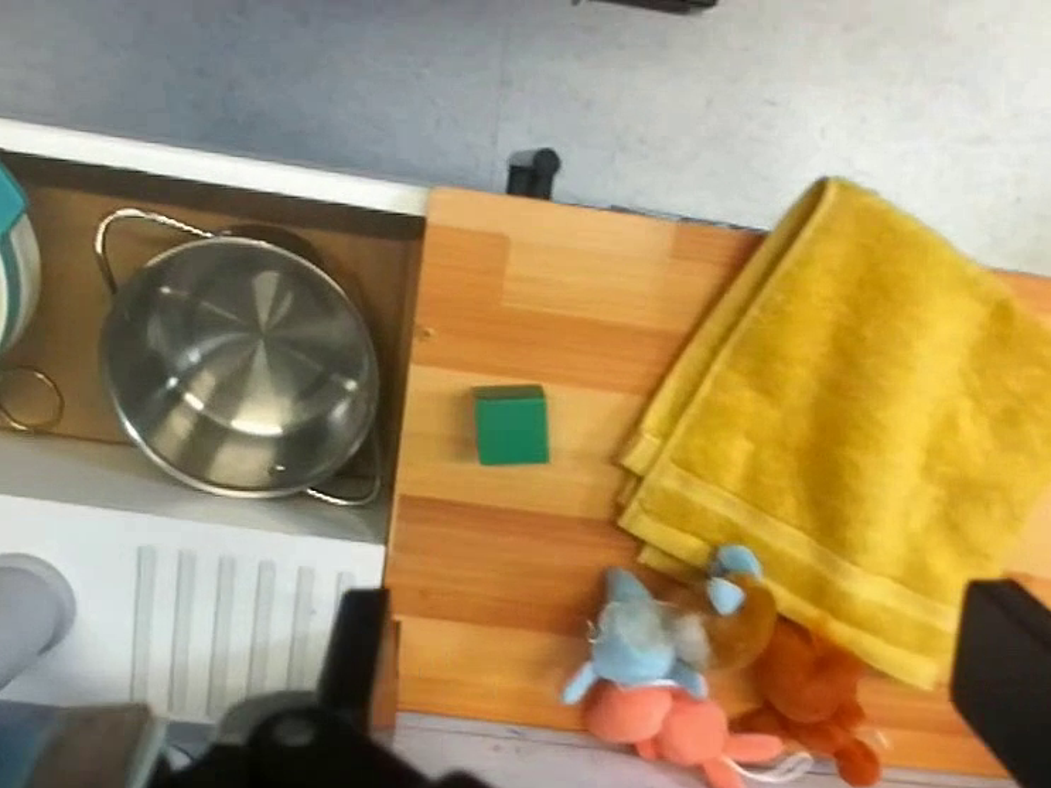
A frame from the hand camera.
<question>Nudging the steel pot at pixel (241, 361) so it sits nearer the image's vertical centre line means moving it which way, left or right?</question>
<answer>right</answer>
<question>If a slot were cut just big enough for the green cube at pixel (512, 427) to pass through lying flat, could the yellow towel at pixel (864, 425) also pass through it?</question>
<answer>no</answer>
<question>Pulling the steel pot at pixel (241, 361) toward the side edge of the photo it's closest to: right or left?</question>
<answer>left</answer>
